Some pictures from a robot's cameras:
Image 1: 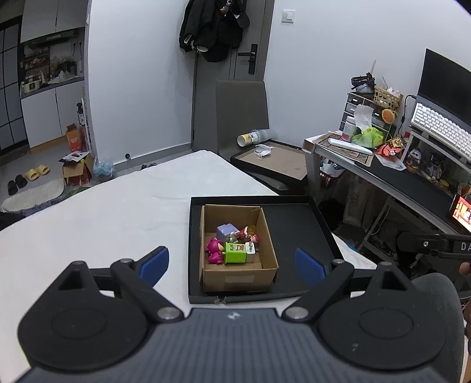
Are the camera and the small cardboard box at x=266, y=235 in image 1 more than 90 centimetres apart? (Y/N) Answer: N.
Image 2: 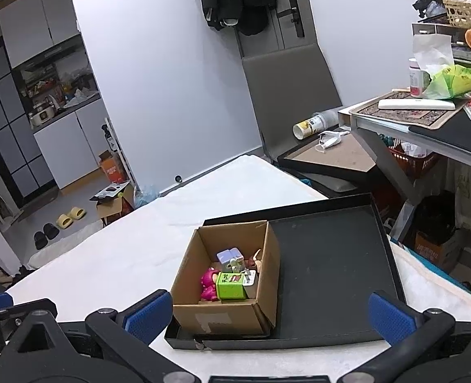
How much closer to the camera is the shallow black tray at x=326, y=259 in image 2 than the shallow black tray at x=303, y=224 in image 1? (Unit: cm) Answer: 10.0 centimetres.
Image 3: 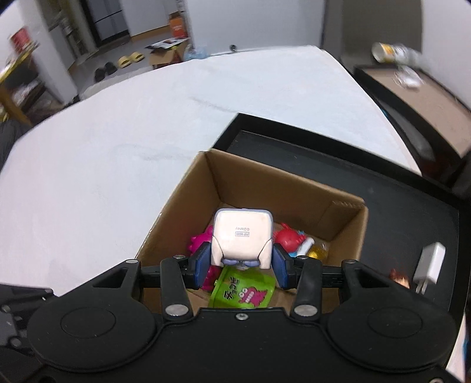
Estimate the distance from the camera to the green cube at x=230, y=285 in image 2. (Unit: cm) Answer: ~49.8 centimetres.
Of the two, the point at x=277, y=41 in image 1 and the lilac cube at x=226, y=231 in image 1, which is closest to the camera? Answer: The lilac cube at x=226, y=231 in image 1.
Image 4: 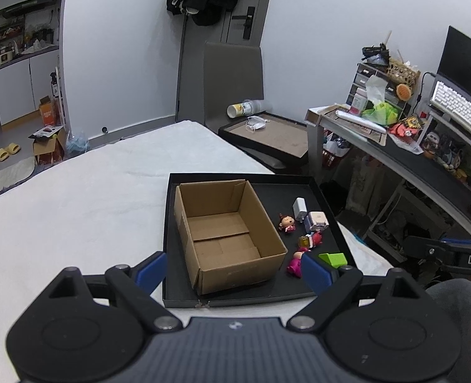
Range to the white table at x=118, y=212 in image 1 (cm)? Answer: ~61.9 centimetres.
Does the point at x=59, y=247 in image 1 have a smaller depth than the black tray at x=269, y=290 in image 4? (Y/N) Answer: N.
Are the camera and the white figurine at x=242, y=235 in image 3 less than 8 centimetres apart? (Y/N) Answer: N.
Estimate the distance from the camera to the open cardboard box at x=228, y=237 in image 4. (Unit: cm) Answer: ~47.2 centimetres.
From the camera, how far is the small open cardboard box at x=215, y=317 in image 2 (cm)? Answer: ~42.3 centimetres.
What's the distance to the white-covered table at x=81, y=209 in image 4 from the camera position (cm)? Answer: ~47.5 centimetres.
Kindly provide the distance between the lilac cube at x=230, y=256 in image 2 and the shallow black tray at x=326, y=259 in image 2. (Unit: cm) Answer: ~18.3 centimetres.
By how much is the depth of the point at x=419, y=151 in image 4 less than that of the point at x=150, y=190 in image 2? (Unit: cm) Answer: 123.9 centimetres.
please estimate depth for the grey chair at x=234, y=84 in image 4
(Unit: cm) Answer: ~101.6 centimetres.
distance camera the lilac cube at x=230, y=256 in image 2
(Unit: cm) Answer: ~56.0 centimetres.
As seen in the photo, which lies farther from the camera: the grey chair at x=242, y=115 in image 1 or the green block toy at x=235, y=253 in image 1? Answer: The grey chair.
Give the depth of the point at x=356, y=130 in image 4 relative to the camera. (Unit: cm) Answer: ~51.1 centimetres.
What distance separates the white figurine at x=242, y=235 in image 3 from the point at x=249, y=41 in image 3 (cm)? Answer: ~149.4 centimetres.
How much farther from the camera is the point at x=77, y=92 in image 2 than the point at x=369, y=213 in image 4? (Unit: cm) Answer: 172.8 centimetres.
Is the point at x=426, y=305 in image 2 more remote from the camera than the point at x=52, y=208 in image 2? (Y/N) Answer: N.
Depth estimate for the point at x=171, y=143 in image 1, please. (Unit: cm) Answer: ~186.7 centimetres.
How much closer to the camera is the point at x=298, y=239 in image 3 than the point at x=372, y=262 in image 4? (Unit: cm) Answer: 26.0 centimetres.
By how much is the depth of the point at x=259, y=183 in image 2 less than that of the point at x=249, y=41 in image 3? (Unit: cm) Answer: 32.9 centimetres.
